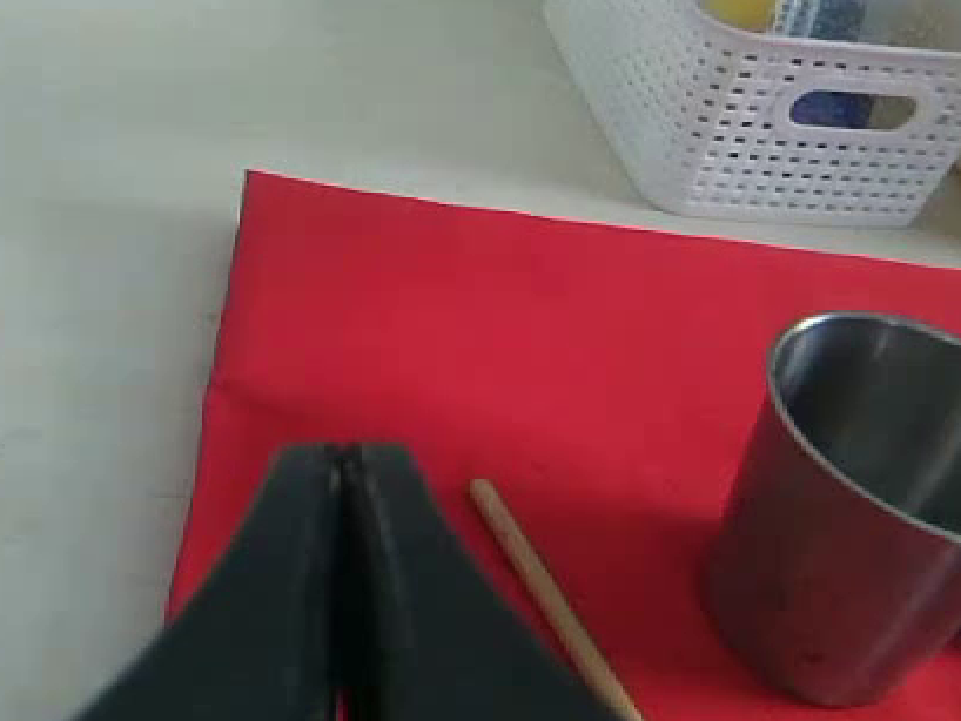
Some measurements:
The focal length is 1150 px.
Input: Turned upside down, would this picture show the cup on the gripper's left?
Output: Yes.
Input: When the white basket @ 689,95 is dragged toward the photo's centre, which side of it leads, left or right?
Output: Left.
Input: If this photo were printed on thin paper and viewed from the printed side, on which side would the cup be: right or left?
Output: Right.
